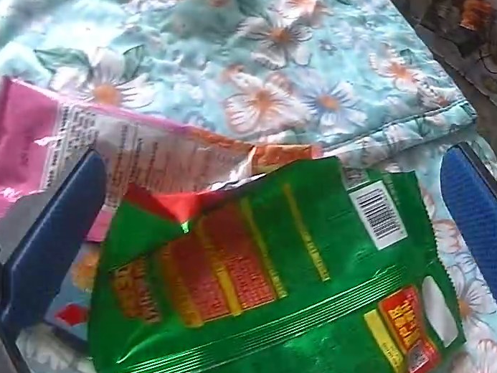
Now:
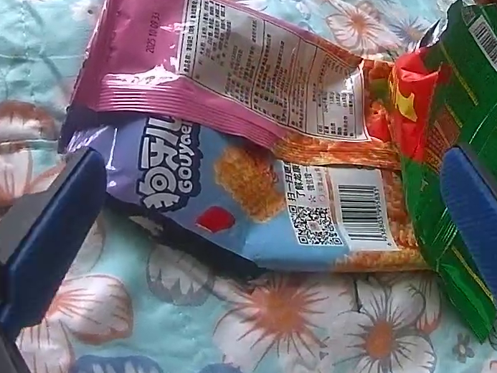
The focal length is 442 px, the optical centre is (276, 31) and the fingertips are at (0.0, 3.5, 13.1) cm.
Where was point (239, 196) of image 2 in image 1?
[96, 295]
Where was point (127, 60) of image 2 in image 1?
[6, 174]
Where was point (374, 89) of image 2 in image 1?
[261, 176]
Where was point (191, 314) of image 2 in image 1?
out of view
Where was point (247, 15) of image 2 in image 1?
[118, 120]
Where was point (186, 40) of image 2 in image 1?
[53, 155]
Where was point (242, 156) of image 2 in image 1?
[100, 258]
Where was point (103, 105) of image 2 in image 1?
out of view
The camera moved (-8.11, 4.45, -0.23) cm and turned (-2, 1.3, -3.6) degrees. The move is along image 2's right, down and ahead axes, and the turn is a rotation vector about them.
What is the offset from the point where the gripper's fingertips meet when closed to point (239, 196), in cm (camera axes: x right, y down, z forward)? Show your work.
Same point in image 1: (96, 295)
Lens distortion: too large to triangulate
Depth: about 17.4 cm
Right of the camera: about -1.6 cm
Down from the camera: about 6.9 cm
From the fingertips = (right, down, depth) - fingertips = (-1.6, 6.9, 17.4) - (0.0, 3.5, 13.1) = (-1.6, 3.4, 4.3) cm
Between the fingers? no
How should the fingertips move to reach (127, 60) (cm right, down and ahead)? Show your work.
Same point in image 1: (6, 174)
Lens distortion: too large to triangulate
Depth: about 18.8 cm
Right of the camera: about -6.6 cm
Down from the camera: about 1.3 cm
From the fingertips = (right, down, depth) - fingertips = (-6.6, 1.3, 18.8) - (0.0, 3.5, 13.1) = (-6.6, -2.2, 5.7) cm
Between the fingers? no
